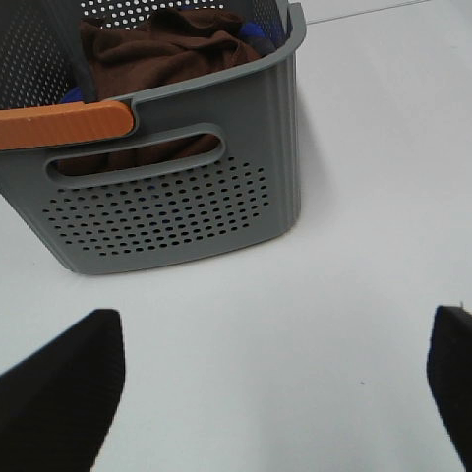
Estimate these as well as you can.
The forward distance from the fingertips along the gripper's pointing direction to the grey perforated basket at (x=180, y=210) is 10.4 inches.
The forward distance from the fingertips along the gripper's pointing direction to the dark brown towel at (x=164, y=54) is 15.0 inches.
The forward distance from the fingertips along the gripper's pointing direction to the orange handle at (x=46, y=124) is 7.7 inches.
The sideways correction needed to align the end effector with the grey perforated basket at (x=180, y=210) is 2.8 inches to the left.
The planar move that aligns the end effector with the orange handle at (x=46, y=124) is 5.3 inches to the left and 0.7 inches up.
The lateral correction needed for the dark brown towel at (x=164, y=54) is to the left.
